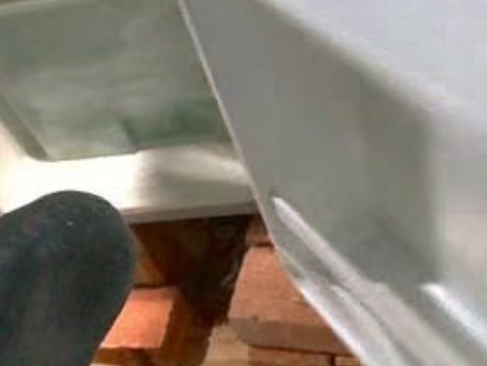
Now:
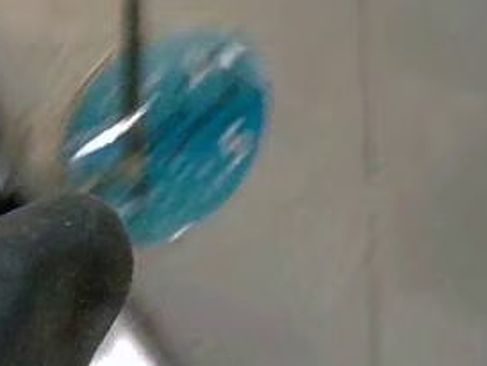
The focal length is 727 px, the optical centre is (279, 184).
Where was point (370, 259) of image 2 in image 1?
out of view
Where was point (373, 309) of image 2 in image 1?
out of view
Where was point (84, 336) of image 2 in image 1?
on the gripper
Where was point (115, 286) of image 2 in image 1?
on the gripper
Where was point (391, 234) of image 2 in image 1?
out of view
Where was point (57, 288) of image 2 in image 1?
on the gripper
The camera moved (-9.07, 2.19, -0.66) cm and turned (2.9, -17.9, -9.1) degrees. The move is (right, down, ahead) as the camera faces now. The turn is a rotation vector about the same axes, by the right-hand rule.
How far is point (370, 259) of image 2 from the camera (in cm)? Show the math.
In image 1: out of view, so can't triangulate
Depth ≈ 29.4 cm
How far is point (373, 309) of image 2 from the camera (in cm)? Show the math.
In image 1: out of view, so can't triangulate
Depth ≈ 30.9 cm
